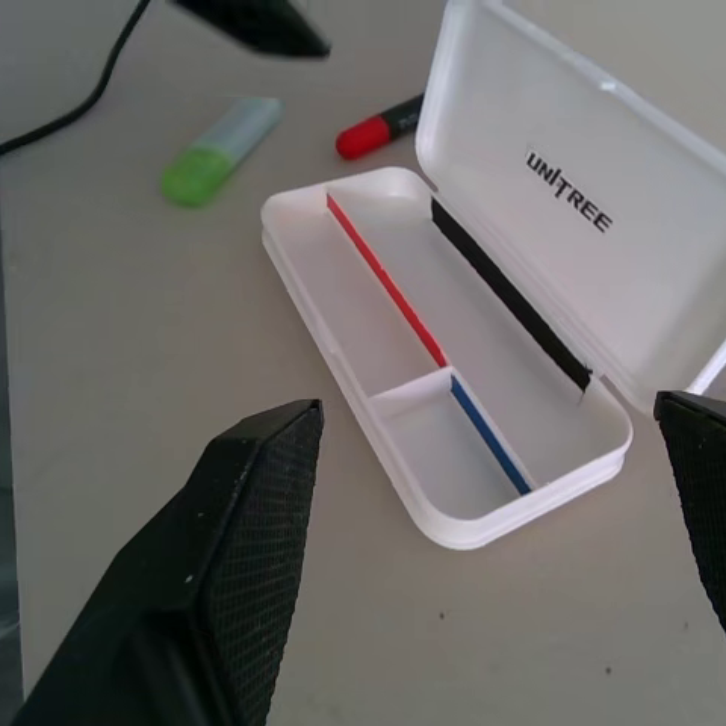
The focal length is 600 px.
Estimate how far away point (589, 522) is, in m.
0.210
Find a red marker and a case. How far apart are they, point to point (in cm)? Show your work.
Red marker: at (397, 121), depth ~ 35.7 cm
Case: at (589, 256), depth ~ 23.1 cm
Offset across the image ~ 13.3 cm
Depth offset = 35.7 - 23.1 = 12.6 cm
Straight-line distance = sqrt(offset across the image**2 + depth offset**2) = sqrt(13.3**2 + 12.6**2) = 18.3 cm
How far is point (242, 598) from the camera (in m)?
0.065
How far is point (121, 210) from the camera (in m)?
0.310
